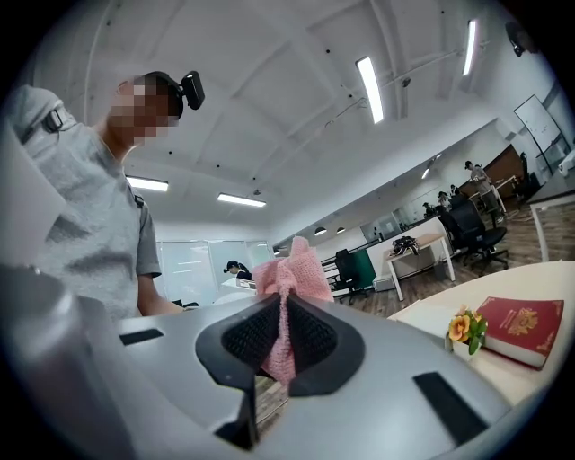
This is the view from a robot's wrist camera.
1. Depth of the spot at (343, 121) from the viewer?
252.2 centimeters
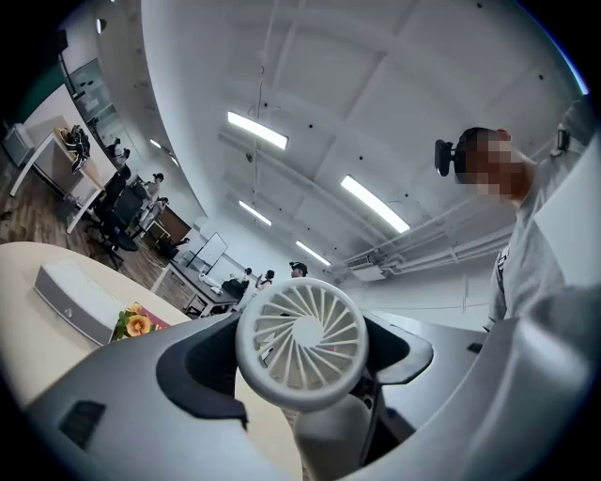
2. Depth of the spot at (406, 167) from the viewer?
191.1 centimeters
